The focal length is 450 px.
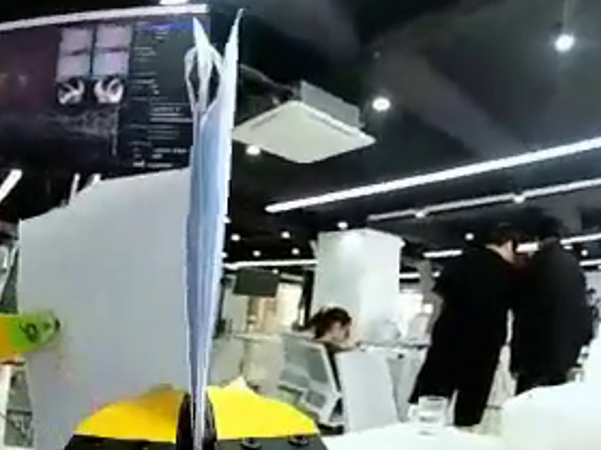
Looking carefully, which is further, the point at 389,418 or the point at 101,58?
the point at 389,418

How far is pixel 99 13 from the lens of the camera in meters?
0.803

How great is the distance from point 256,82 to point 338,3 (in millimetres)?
977

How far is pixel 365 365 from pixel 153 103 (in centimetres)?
139.0

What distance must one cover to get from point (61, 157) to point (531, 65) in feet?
10.771

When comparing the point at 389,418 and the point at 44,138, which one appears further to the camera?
the point at 389,418

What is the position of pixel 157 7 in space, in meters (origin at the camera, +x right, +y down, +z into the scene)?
(-0.275, -0.444, 0.810)

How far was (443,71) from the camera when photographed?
3.176m

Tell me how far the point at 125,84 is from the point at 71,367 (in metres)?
0.733

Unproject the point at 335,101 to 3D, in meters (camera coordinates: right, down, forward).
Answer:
(0.301, -0.961, 3.495)

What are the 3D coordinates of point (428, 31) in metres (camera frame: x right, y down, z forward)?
(0.915, -1.259, 2.776)

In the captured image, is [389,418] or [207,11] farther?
[389,418]

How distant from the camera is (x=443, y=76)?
127.20 inches

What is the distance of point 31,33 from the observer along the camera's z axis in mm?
800

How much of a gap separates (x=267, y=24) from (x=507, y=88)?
1.978m

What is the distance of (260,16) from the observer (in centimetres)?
273.2

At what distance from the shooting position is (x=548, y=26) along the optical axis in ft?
8.354

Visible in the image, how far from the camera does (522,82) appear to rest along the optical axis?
10.392 feet

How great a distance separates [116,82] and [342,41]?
2448mm

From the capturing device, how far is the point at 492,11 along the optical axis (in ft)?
8.235

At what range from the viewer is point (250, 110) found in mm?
3464
